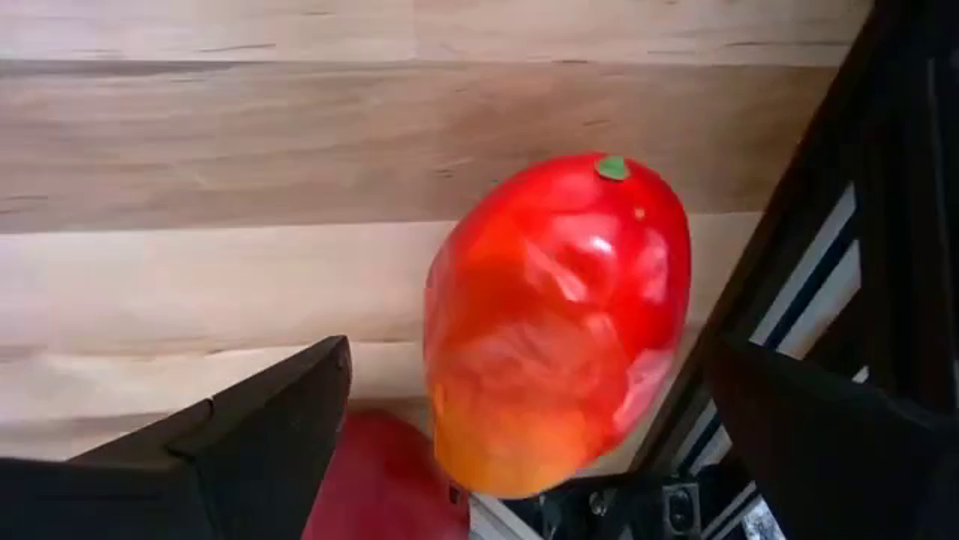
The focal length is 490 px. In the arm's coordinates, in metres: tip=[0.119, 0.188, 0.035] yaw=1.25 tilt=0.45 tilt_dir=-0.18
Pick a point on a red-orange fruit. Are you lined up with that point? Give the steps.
Red-orange fruit: pixel (555, 314)
Where the gripper would land: (536, 351)
Gap right in the picture ~ 0.003 m
Gap up in the picture ~ 0.013 m
Picture right, in the arm's axes = (cos(yaw), sin(yaw)) = (cos(1.25), sin(1.25)) = (0.315, 0.949)
Picture up, in the arm's axes = (-sin(yaw), cos(yaw)) = (-0.949, 0.315)
Move = gap right * picture right + gap up * picture up = 0.003 * (0.315, 0.949) + 0.013 * (-0.949, 0.315) = (-0.011, 0.007) m
New position = tip + move = (0.119, 0.188) + (-0.011, 0.007) = (0.108, 0.195) m
Length of the move = sqrt((-0.011)**2 + 0.007**2) = 0.013 m
Lined up (within 0.02 m)? 0.013 < 0.02, so yes
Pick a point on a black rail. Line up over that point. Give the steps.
Black rail: pixel (833, 276)
Where the gripper would land: (536, 351)
Gap right in the picture ~ 0.096 m
Gap up in the picture ~ -0.014 m, after correcting for the viewing angle (in raw pixels, the point is above the landing spot)
Picture right, in the arm's axes = (cos(yaw), sin(yaw)) = (cos(1.25), sin(1.25)) = (0.315, 0.949)
Picture up, in the arm's axes = (-sin(yaw), cos(yaw)) = (-0.949, 0.315)
Move = gap right * picture right + gap up * picture up = 0.096 * (0.315, 0.949) + (-0.014) * (-0.949, 0.315) = (0.044, 0.087) m
New position = tip + move = (0.119, 0.188) + (0.044, 0.087) = (0.163, 0.275) m
Length of the move = sqrt(0.044**2 + 0.087**2) = 0.097 m
Lined up before moving (within 0.02 m)? 0.097 >= 0.02, so no
